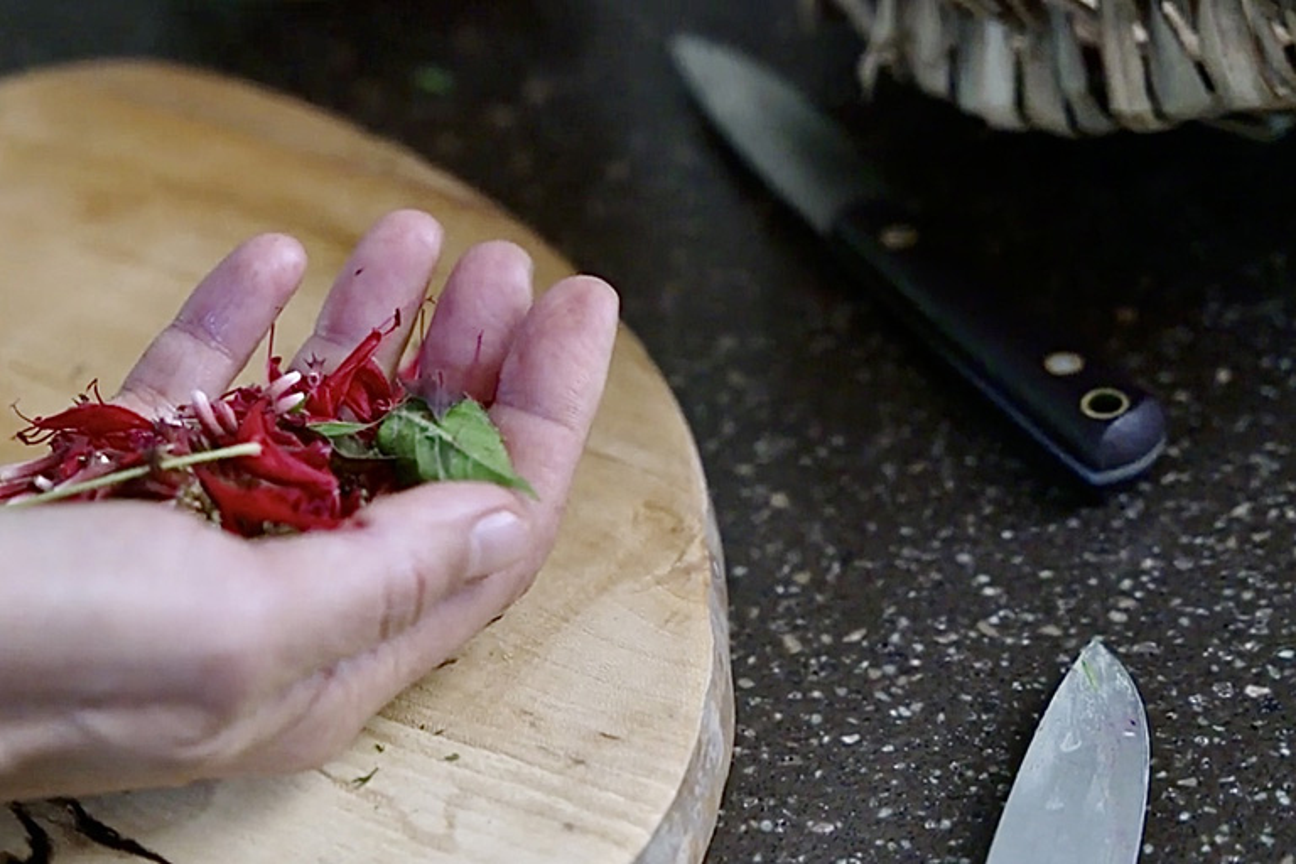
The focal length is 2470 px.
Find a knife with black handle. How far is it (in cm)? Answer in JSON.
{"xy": [925, 275], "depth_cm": 67.6}
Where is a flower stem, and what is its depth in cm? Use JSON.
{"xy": [137, 471], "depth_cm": 54.4}
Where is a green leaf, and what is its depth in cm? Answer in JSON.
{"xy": [448, 444], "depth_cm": 54.5}
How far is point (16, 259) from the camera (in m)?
0.706
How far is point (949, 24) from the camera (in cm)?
64.4
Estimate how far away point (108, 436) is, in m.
0.577
